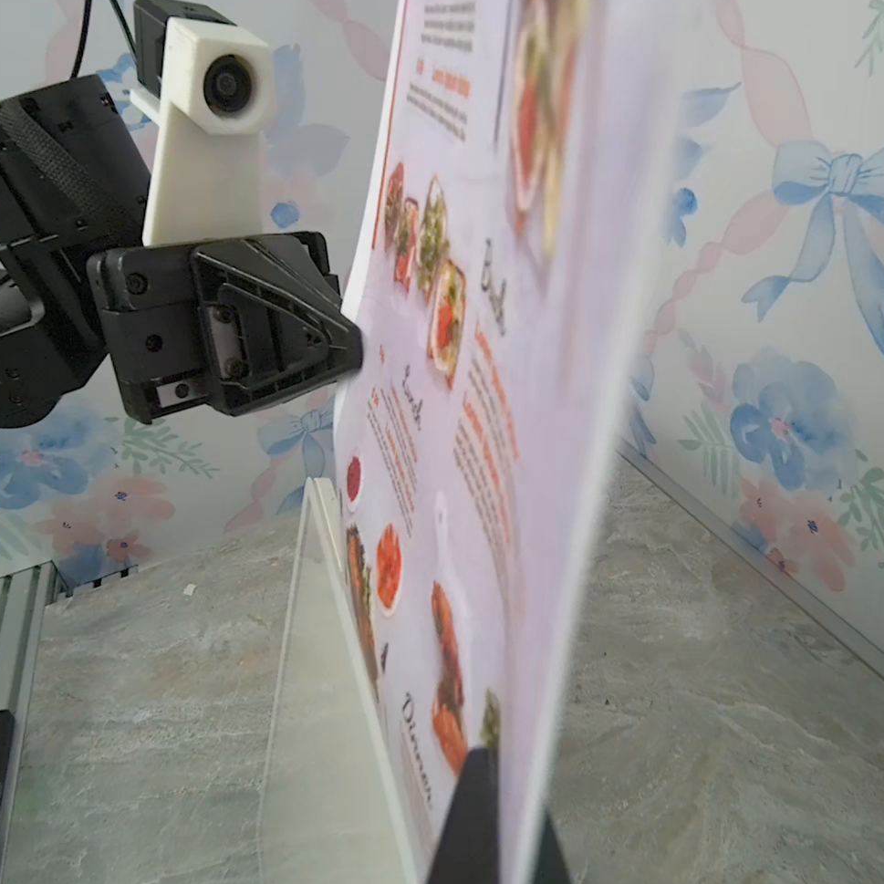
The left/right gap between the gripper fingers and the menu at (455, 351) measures 15 millimeters to the left.
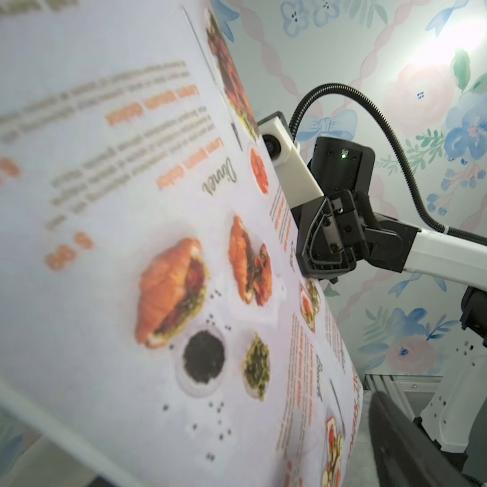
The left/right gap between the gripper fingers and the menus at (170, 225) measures 27 millimeters to the left.
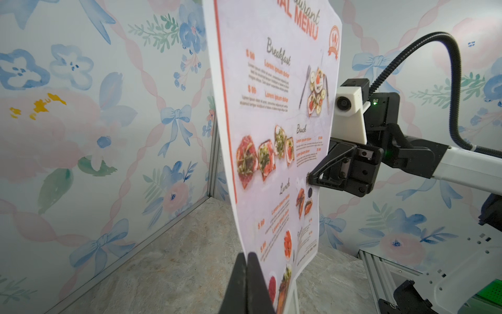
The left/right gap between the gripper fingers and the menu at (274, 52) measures 17 millimeters to the right.
